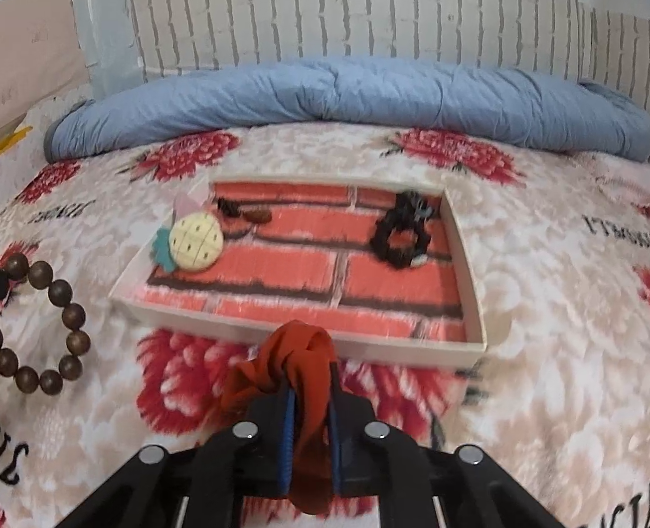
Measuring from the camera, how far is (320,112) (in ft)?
2.161

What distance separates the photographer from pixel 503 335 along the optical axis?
23.6 cm

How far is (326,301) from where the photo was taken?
10.73 inches

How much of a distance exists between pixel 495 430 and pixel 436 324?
10.6cm

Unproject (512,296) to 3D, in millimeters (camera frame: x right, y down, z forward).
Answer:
(189, 28, 266)

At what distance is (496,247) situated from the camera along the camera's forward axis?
0.321 m

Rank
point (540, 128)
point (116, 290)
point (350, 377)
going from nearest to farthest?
point (350, 377)
point (116, 290)
point (540, 128)

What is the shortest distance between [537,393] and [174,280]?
0.360 meters

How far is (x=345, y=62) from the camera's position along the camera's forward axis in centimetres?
70.2

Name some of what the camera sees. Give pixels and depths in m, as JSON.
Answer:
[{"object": "rolled blue duvet", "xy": [358, 98], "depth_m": 0.627}, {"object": "white tray", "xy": [391, 349], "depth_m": 0.209}, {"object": "small dark clip", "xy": [243, 213], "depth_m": 0.369}, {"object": "black scrunchie", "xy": [401, 236], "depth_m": 0.340}, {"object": "rust-orange scrunchie", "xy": [303, 363], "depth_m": 0.098}, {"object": "pineapple clip", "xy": [196, 241], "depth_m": 0.285}]

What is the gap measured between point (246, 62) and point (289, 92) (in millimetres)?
500

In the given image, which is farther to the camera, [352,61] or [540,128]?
[352,61]

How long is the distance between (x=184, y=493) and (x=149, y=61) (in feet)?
4.576

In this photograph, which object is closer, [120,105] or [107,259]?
[107,259]

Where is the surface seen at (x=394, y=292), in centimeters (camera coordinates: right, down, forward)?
(6.4, 2.6, 28.0)

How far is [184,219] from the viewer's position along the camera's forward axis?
298mm

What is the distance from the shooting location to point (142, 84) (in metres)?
0.945

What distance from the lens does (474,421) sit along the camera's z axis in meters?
0.186
